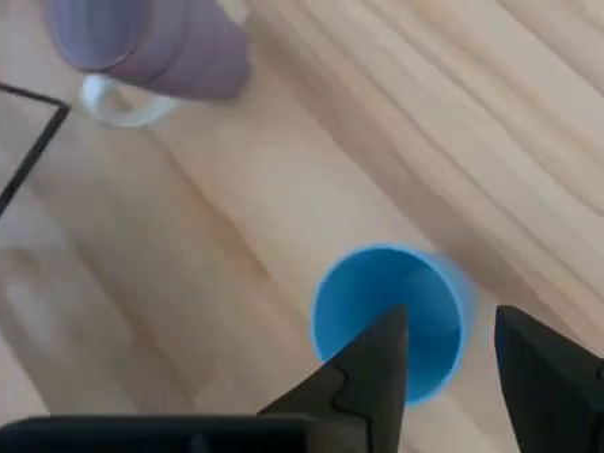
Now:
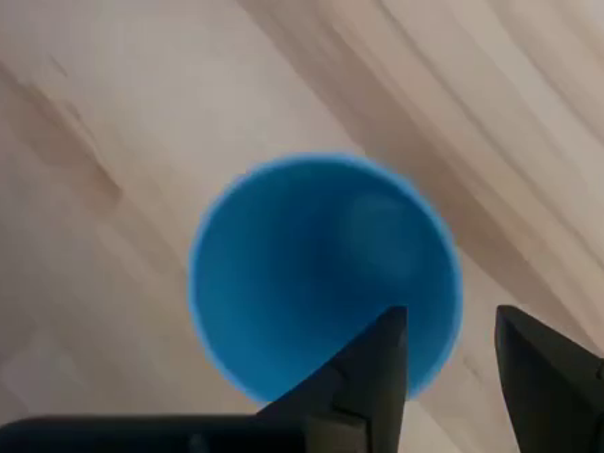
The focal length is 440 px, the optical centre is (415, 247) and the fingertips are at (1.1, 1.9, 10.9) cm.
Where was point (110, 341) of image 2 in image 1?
[261, 375]
